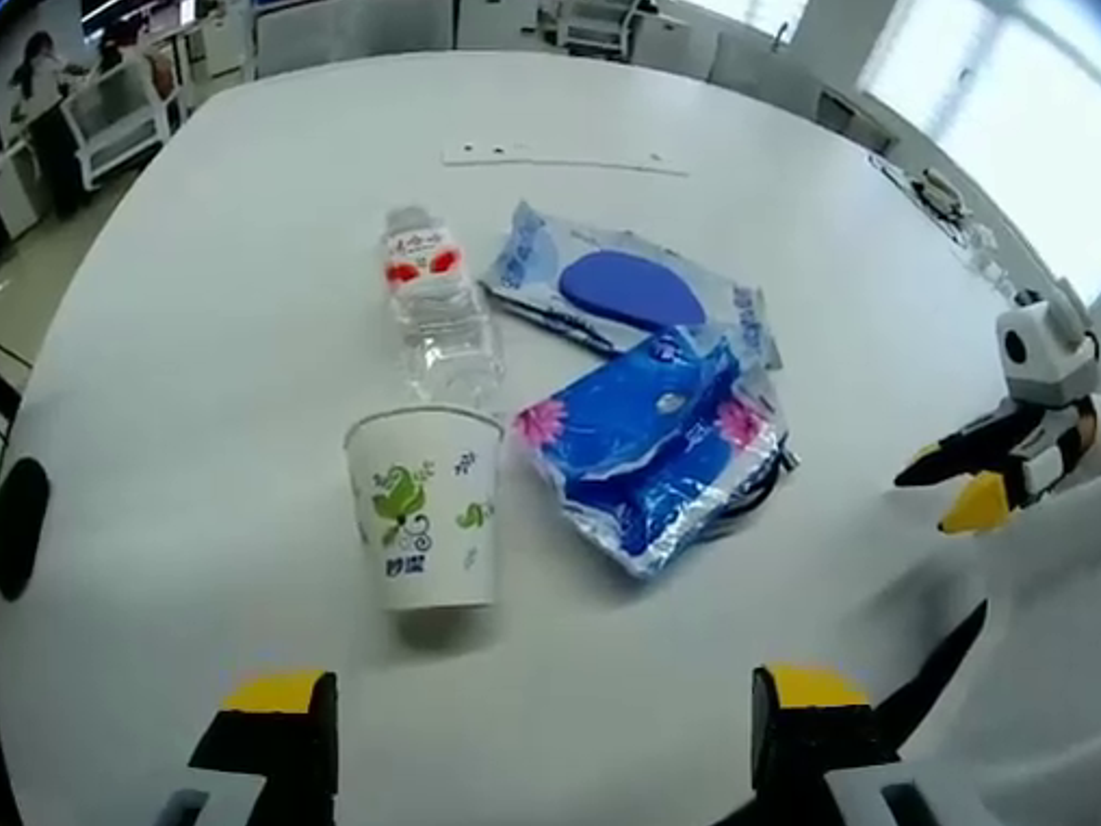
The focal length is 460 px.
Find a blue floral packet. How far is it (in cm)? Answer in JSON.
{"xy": [668, 434], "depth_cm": 22.5}
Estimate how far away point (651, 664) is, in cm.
21.6
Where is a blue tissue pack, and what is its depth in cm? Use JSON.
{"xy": [605, 289], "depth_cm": 30.5}
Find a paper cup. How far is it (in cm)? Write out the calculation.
Location: (423, 462)
Opposite edges: (423, 406), (423, 608)
Size in the image = 608 − 406 = 202 px
True size ≈ 8.0 cm
Distance = focal length × true size / size in the image = 460 × 8.0 / 202 = 18.2 cm
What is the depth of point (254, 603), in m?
0.19
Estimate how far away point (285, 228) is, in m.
0.31
